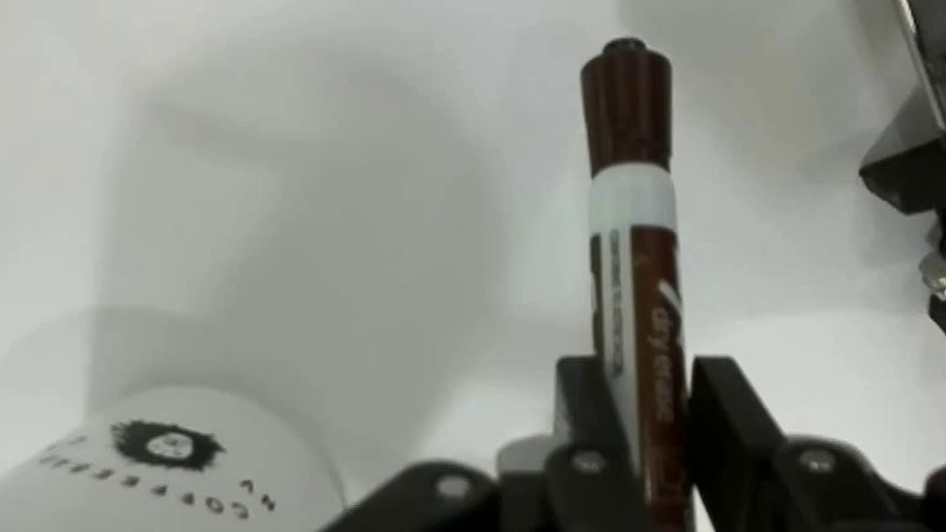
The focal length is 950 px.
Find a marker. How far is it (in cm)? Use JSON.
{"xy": [634, 290], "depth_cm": 16.6}
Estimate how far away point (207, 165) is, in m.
0.23
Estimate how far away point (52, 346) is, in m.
0.25
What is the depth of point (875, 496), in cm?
12.0
